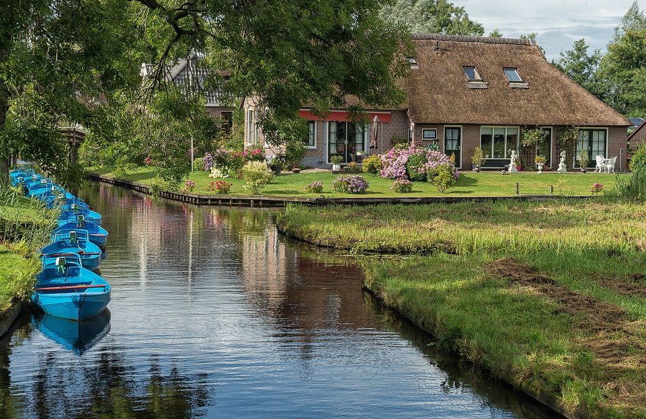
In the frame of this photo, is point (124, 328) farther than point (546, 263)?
No

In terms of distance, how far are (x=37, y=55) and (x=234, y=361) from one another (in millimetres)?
5074

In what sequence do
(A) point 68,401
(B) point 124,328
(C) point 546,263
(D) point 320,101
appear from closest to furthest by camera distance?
(A) point 68,401, (B) point 124,328, (C) point 546,263, (D) point 320,101

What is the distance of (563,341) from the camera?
10.6 metres

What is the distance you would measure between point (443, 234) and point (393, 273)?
17.6 ft

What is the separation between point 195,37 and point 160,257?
698cm

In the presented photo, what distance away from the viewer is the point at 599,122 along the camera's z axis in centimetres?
4783

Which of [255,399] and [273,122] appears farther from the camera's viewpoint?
[273,122]

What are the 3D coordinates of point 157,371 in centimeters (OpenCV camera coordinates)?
(-230, 225, 1091)

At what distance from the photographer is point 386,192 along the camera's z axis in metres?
36.8

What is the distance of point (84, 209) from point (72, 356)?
14.6 metres

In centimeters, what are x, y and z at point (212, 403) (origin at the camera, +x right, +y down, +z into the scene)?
(-136, 239, 964)

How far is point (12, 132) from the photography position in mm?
10753

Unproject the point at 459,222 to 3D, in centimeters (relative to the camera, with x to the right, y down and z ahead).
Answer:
(404, 38, 2318)

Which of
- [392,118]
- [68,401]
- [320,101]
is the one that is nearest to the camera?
[68,401]

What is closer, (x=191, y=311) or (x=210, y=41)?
(x=191, y=311)

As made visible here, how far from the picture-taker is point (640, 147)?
147ft

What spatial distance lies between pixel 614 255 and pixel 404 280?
5.03 metres

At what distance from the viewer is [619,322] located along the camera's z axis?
37.3 ft

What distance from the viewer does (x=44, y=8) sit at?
11.1 meters

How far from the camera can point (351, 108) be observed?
2305 centimetres

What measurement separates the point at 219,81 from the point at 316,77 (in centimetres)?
247

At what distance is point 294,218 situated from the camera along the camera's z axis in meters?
25.8
